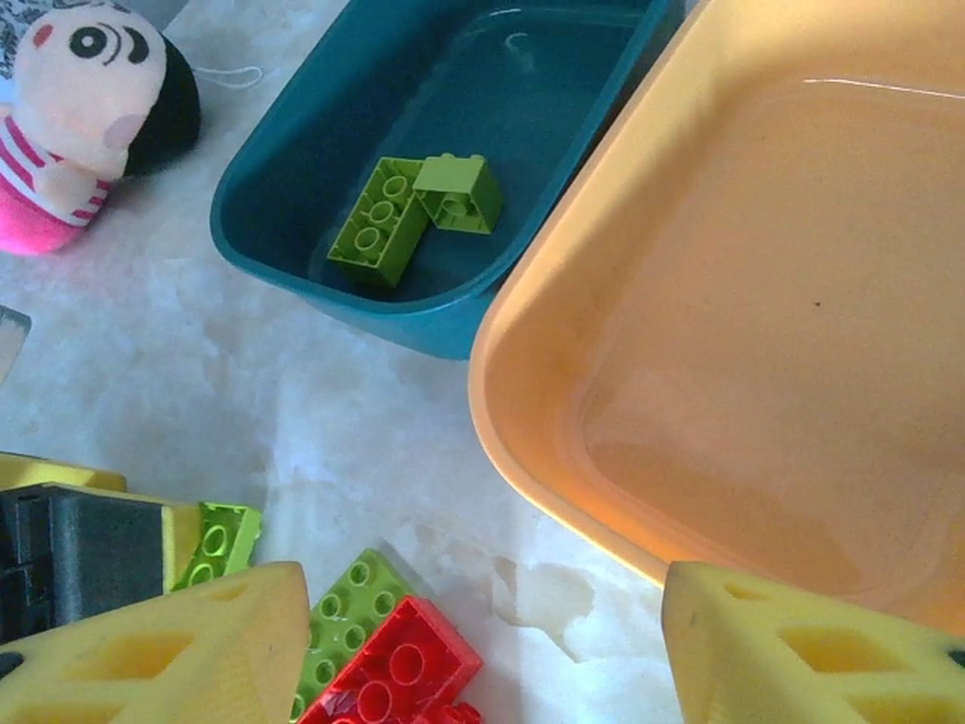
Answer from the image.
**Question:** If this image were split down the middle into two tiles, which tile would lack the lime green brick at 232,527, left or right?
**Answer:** Right.

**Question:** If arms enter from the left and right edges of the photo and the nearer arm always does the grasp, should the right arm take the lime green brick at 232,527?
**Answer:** No.

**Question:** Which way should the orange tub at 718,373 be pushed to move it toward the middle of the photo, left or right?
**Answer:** Left.

